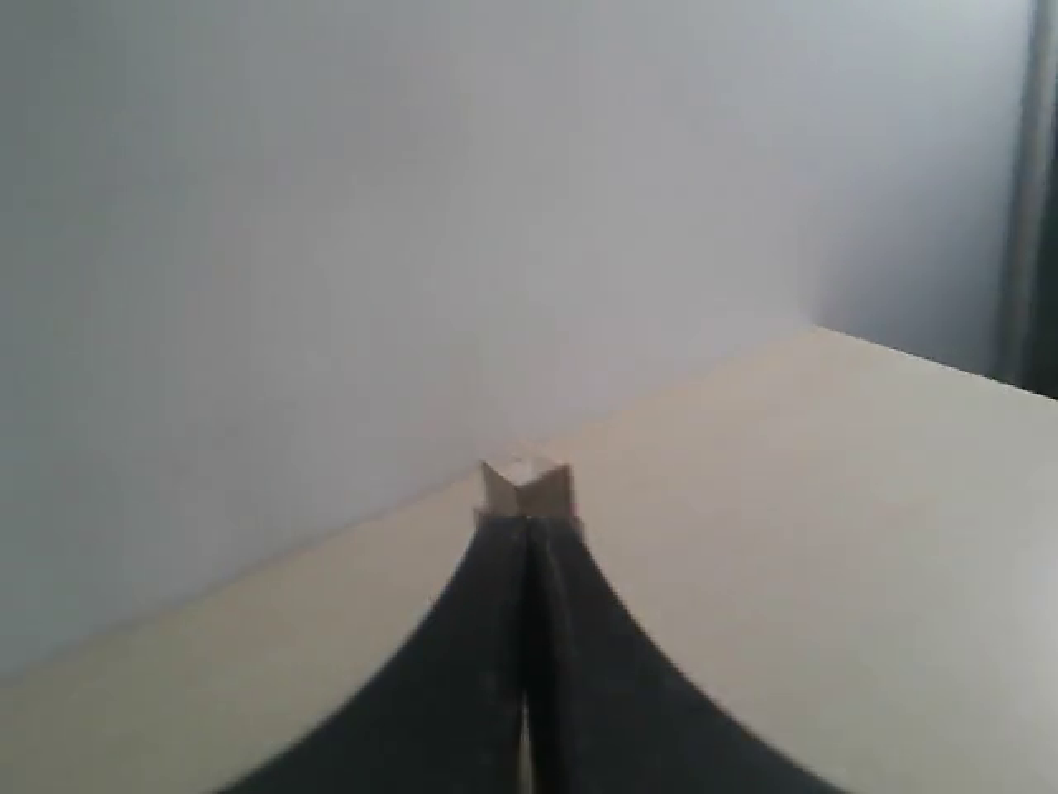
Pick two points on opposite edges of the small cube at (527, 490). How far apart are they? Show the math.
Real span ≈ 5.3 cm
Opposite edges: (484, 489), (573, 492)
Span in the image = √((573 - 484)² + (492 - 489)²) = 89 px
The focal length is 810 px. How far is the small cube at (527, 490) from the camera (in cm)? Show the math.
Distance from the camera = focal length × real span / span in the image = 810 × 5.3 / 89 = 48.2 cm
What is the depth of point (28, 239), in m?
0.59
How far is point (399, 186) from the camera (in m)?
0.75
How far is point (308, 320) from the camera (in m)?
0.74
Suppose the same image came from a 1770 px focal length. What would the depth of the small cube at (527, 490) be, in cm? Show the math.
Distance from the camera = focal length × real span / span in the image = 1770 × 5.3 / 89 = 105.4 cm
